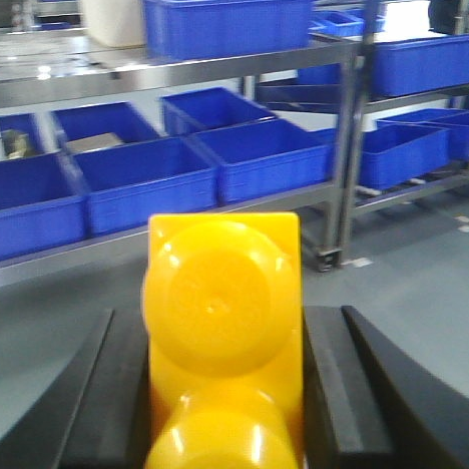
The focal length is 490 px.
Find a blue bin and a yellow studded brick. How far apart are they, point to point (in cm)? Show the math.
Blue bin: at (227, 21), depth ≈ 137.8 cm
Yellow studded brick: at (222, 320), depth ≈ 8.9 cm
Difference across the image ≈ 55.1 cm
Depth difference = 137.8 - 8.9 = 128.9 cm
Straight-line distance = √(difference across the image² + depth difference²) = √(55.1² + 128.9²) = 140.2 cm
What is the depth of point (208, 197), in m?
1.614
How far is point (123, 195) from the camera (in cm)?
146.4
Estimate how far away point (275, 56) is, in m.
1.446
